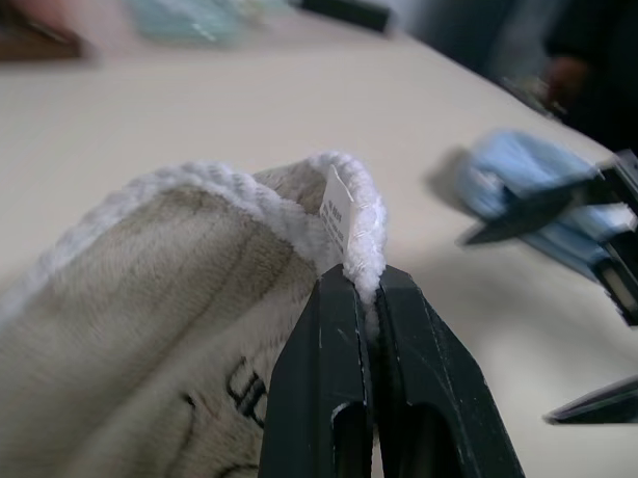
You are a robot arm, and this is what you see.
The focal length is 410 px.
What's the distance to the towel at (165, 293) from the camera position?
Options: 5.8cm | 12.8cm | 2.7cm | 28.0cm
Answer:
12.8cm
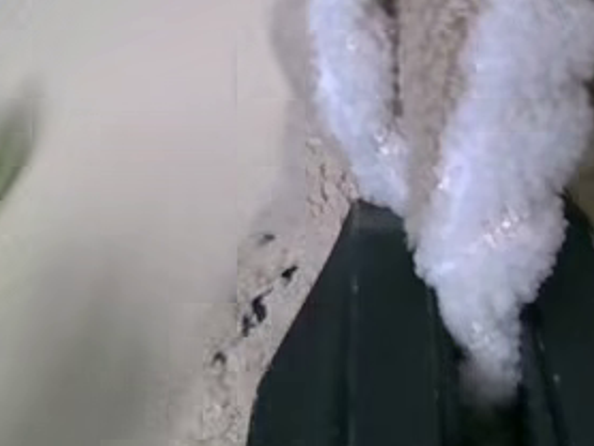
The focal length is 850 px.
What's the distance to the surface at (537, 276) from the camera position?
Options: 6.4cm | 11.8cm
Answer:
6.4cm
